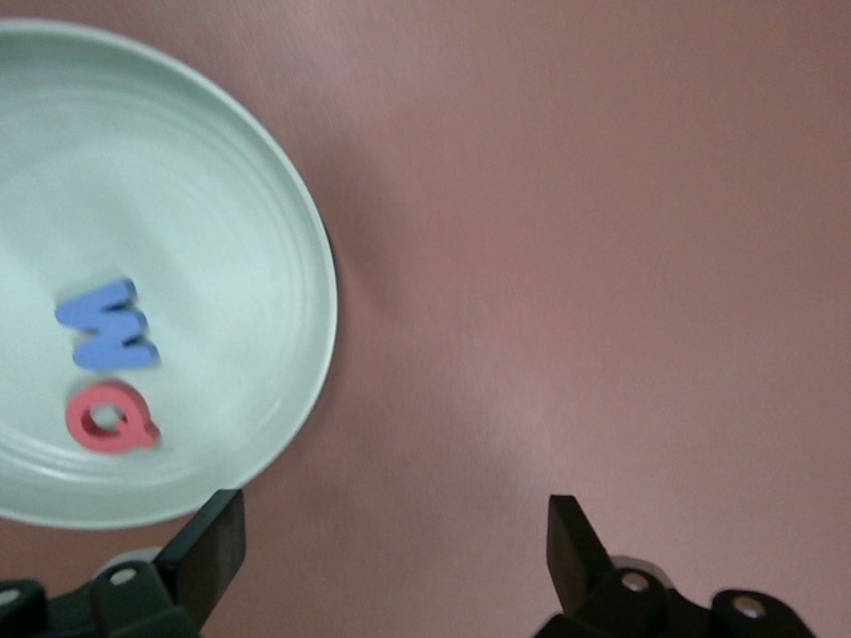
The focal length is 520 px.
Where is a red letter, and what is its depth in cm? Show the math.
Position in the image: (134, 431)
Edges: (103, 382), (117, 452)
Size in the image = √((117 - 103)² + (452 - 382)²) = 71 px
True size ≈ 3.3 cm
Distance from the camera = focal length · true size / size in the image = 520 · 3.3 / 71 = 24.2 cm
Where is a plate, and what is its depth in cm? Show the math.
Position in the image: (140, 178)
Edges: (168, 57), (168, 517)
Size in the image = 517 - 57 = 460 px
True size ≈ 18.6 cm
Distance from the camera = focal length · true size / size in the image = 520 · 18.6 / 460 = 21.0 cm
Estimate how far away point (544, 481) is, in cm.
28.1
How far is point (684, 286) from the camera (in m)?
0.267
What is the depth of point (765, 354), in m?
0.284
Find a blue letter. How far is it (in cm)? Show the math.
Position in the image: (101, 313)
Edges: (90, 291), (121, 367)
Size in the image = √((121 - 90)² + (367 - 291)²) = 82 px
True size ≈ 3.4 cm
Distance from the camera = focal length · true size / size in the image = 520 · 3.4 / 82 = 21.6 cm
